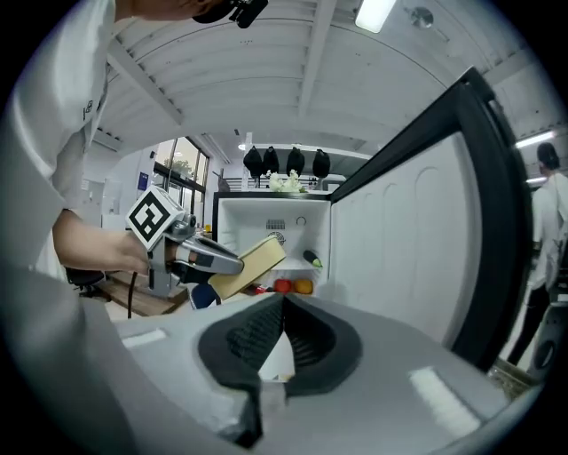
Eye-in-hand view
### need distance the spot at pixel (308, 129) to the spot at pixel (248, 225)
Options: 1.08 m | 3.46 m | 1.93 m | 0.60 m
1.93 m

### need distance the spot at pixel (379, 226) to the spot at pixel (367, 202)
0.05 m.

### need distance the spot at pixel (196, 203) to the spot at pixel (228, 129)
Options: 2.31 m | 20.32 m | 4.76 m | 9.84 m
4.76 m

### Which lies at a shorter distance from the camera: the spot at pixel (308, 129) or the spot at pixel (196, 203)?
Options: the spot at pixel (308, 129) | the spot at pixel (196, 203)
the spot at pixel (308, 129)

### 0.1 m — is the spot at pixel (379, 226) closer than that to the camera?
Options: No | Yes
No

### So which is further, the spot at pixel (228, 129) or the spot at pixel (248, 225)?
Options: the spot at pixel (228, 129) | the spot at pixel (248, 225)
the spot at pixel (228, 129)

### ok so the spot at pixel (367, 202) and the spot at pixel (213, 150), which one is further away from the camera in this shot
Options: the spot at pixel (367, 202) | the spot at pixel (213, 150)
the spot at pixel (213, 150)

